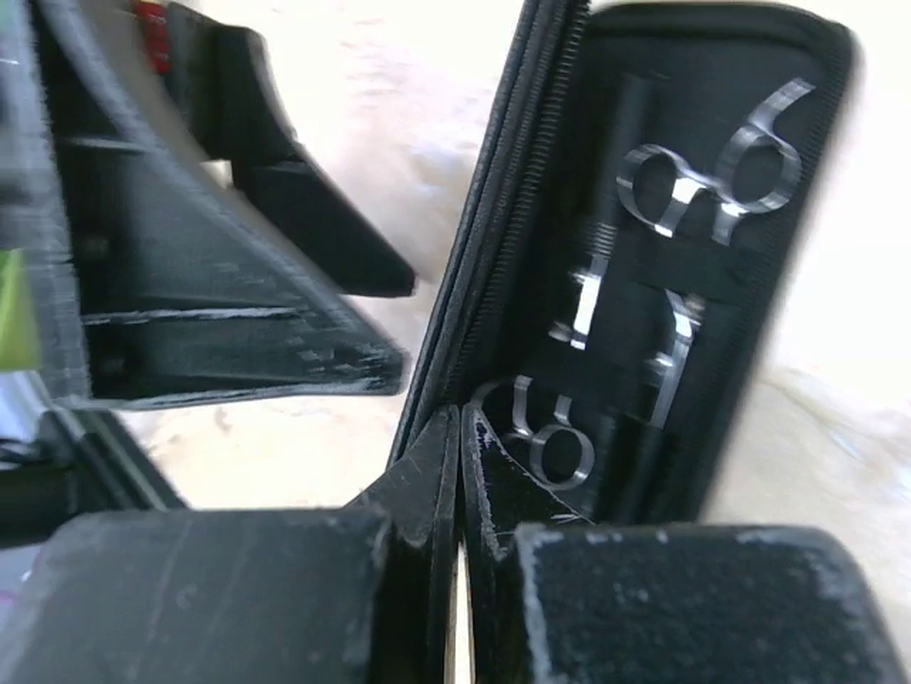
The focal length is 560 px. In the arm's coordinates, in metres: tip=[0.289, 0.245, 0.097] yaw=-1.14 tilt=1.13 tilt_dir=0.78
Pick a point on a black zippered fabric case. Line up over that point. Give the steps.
Black zippered fabric case: at (713, 60)
Going straight down, the gripper lands at: (580, 422)
Offset right in the image ≈ 0.056 m
Offset up in the image ≈ 0.123 m
Image right, in the arm's axes = (cos(yaw), sin(yaw)) = (cos(-1.14), sin(-1.14)) = (0.418, -0.909)
Image up, in the arm's axes = (-sin(yaw), cos(yaw)) = (0.909, 0.418)
Move = offset right * image right + offset up * image up = 0.056 * (0.418, -0.909) + 0.123 * (0.909, 0.418) = (0.135, 0.001) m
New position = tip + move = (0.289, 0.245) + (0.135, 0.001) = (0.424, 0.246) m
Distance to move = sqrt(0.135^2 + 0.001^2) = 0.135 m
Lined up to begin with (within 0.02 m)? 0.135 >= 0.02, so no
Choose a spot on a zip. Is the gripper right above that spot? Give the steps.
Zip: at (551, 81)
Going straight down, the gripper lands at: (580, 422)
Offset right in the image ≈ 0.035 m (measured parallel to the ground, though from here the point appears left of the landing spot)
Offset up in the image ≈ 0.079 m
Image right, in the arm's axes = (cos(yaw), sin(yaw)) = (cos(-1.14), sin(-1.14)) = (0.418, -0.909)
Image up, in the arm's axes = (-sin(yaw), cos(yaw)) = (0.909, 0.418)
Move = offset right * image right + offset up * image up = 0.035 * (0.418, -0.909) + 0.079 * (0.909, 0.418) = (0.086, 0.001) m
New position = tip + move = (0.289, 0.245) + (0.086, 0.001) = (0.375, 0.246) m
Distance to move = sqrt(0.086^2 + 0.001^2) = 0.086 m
Lined up (within 0.02 m)? 0.086 >= 0.02, so no
